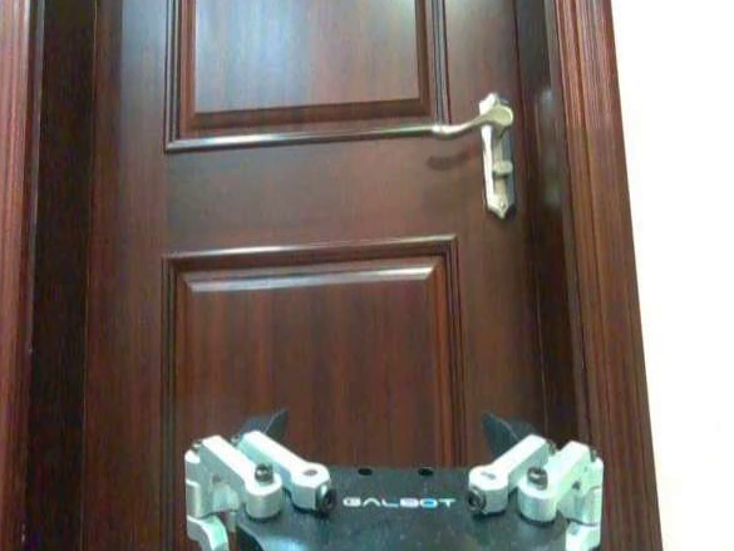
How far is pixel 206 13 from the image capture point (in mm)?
679

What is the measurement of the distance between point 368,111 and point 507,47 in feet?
0.781

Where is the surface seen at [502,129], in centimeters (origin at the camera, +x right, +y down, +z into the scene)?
(20.2, -16.2, 60.7)

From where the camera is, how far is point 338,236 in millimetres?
632

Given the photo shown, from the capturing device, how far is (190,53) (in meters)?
0.671

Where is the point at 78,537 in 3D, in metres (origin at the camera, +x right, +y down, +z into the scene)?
(-0.419, 0.285, 0.578)

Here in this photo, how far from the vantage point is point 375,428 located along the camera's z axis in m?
0.608

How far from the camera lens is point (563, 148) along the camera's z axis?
1.765 feet

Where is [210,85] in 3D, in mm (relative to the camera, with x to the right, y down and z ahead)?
(-256, -232, 665)

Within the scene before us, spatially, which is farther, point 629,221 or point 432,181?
point 432,181

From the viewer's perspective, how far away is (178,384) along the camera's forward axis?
0.617 m

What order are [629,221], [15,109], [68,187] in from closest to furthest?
[629,221] < [15,109] < [68,187]

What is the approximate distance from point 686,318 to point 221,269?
25.48 inches

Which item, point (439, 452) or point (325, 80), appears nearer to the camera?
point (439, 452)

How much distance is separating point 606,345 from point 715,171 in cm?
23.9

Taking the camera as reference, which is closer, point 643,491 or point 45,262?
point 643,491

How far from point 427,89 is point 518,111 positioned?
0.480 feet

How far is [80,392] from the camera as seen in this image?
1.959 ft

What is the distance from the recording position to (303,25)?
2.206 ft

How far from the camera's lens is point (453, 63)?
65.8 cm

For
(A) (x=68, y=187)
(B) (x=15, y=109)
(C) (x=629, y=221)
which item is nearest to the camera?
(C) (x=629, y=221)

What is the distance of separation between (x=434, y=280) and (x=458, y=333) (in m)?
0.070

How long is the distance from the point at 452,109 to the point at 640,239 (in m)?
0.300
